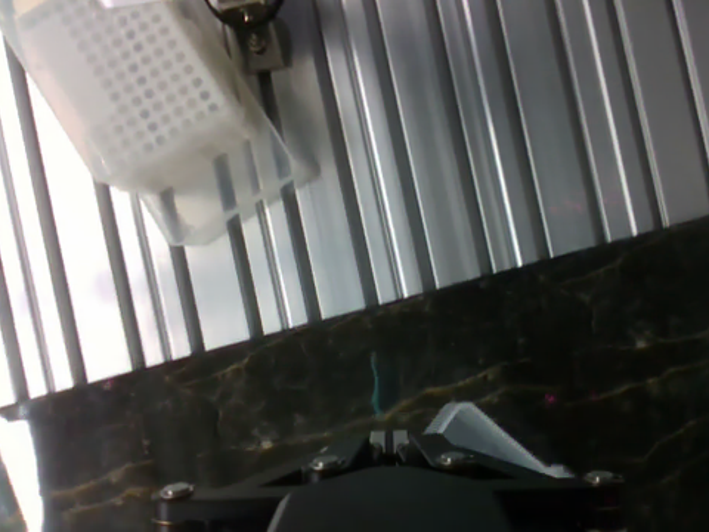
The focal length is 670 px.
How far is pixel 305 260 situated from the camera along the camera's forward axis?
44.5 centimetres

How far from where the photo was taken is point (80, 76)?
1.274 ft

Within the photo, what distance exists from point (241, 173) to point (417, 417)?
198mm

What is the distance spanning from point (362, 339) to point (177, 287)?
0.126 m

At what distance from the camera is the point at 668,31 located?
430 mm

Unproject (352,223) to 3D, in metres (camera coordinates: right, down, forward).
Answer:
(-0.001, -0.028, 0.443)

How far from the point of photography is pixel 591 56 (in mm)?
434

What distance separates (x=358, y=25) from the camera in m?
0.444

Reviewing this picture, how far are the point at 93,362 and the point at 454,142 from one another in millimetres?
278

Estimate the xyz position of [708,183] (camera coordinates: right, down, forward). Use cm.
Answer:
(23.4, -5.4, 42.7)

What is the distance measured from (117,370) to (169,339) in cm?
3.9

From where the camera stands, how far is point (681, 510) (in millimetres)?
428

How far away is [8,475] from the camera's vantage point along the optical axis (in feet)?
1.496

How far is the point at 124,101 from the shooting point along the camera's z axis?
15.33 inches

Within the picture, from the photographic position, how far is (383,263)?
0.442m

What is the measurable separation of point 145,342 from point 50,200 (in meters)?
0.112

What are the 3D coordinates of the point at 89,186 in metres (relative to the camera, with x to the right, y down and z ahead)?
(-0.174, -0.052, 0.455)

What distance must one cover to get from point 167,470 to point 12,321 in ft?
0.463
